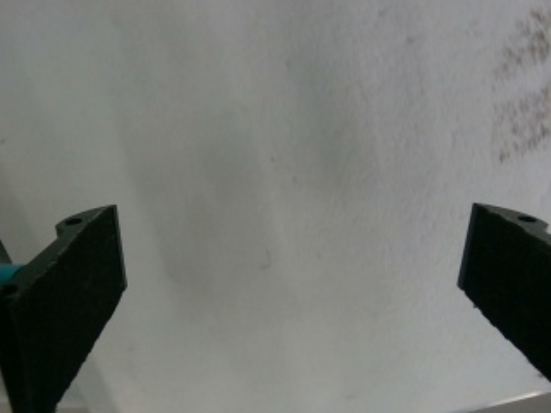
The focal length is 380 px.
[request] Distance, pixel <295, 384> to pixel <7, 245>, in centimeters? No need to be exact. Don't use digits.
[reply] Thirteen centimetres
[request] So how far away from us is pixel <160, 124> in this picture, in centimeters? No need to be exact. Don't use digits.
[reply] Thirteen centimetres
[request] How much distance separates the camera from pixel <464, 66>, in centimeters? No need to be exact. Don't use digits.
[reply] Fourteen centimetres
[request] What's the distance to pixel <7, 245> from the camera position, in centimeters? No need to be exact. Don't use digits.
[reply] Fourteen centimetres
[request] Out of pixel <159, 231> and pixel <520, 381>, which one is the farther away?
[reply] Pixel <520, 381>
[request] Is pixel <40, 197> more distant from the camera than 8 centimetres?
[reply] Yes
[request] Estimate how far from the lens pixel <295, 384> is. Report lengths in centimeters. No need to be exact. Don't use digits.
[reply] Seventeen centimetres
